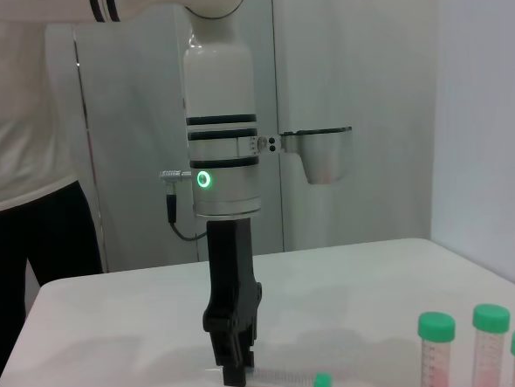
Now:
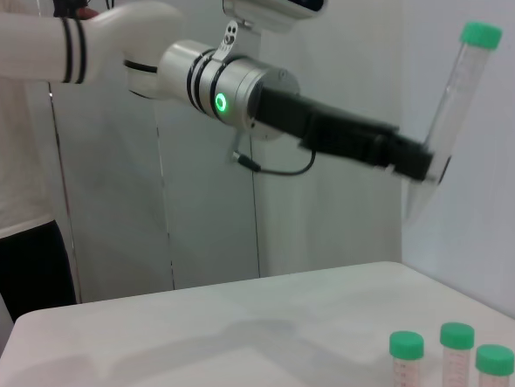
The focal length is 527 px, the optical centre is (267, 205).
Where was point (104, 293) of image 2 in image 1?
[131, 264]
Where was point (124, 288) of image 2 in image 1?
[150, 259]
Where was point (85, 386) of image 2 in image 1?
[106, 356]
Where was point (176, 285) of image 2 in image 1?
[201, 257]
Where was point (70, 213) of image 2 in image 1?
[97, 184]
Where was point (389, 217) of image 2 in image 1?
[419, 193]
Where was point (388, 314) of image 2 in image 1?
[416, 293]
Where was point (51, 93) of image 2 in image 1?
[78, 62]
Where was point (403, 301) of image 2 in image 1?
[432, 280]
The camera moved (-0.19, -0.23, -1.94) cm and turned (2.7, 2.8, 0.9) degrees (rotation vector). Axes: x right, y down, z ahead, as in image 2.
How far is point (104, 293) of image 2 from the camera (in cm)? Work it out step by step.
In image 1: (131, 264)
Lens distortion: small
With the camera's turn undone = (131, 264) rotated by (-2.7, -2.8, -0.9) degrees = (103, 293)
Disparity in x = 103 − 104 = -1 px, too small to triangulate
Depth by eye ≈ 217.5 cm
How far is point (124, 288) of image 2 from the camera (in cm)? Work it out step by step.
In image 1: (150, 259)
Lens distortion: small
With the camera's turn undone = (150, 259) rotated by (-2.7, -2.8, -0.9) degrees = (123, 287)
Disparity in x = 123 − 124 = -1 px, too small to triangulate
Depth by eye ≈ 218.5 cm
